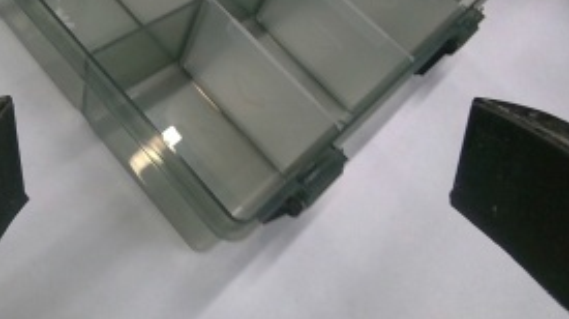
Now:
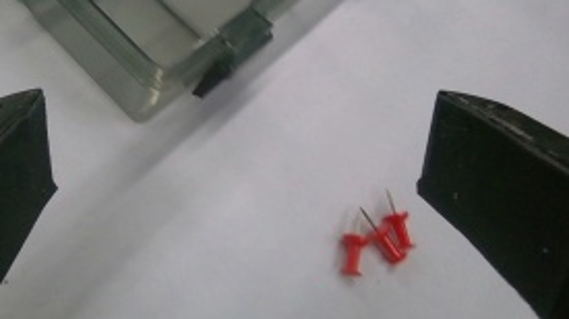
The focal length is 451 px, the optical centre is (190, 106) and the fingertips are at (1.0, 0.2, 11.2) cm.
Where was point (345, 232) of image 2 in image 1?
out of view
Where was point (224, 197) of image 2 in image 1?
out of view
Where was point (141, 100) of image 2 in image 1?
[206, 238]
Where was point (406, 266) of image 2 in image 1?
out of view
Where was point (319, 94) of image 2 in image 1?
[383, 213]
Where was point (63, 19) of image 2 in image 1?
[114, 129]
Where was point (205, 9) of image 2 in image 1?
[270, 125]
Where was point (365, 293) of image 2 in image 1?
out of view
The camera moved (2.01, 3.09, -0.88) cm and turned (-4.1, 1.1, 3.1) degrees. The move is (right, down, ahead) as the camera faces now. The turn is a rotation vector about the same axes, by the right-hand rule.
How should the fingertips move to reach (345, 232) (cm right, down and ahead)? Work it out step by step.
Match in image 1: out of view, so can't triangulate
Estimated depth ≈ 16.6 cm
Right of the camera = (x − centre x) × depth ÷ focal length = (345 − 190) × 16.6 ÷ 451 = 5.7 cm
Down from the camera = (y − centre y) × depth ÷ focal length = (232 − 106) × 16.6 ÷ 451 = 4.6 cm
Offset = (right, down, depth) − fingertips = (5.7, 4.6, 16.6) − (1.0, 0.2, 11.2) = (4.7, 4.4, 5.4) cm
Between the fingers? no
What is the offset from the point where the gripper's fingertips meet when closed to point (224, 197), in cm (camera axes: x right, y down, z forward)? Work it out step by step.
Match in image 1: out of view, so can't triangulate
Estimated depth ≈ 16.0 cm
Right of the camera = (x − centre x) × depth ÷ focal length = (224 − 190) × 16.0 ÷ 451 = 1.2 cm
Down from the camera = (y − centre y) × depth ÷ focal length = (197 − 106) × 16.0 ÷ 451 = 3.2 cm
Offset = (right, down, depth) − fingertips = (1.2, 3.2, 16.0) − (1.0, 0.2, 11.2) = (0.2, 3.0, 4.8) cm
Between the fingers? no
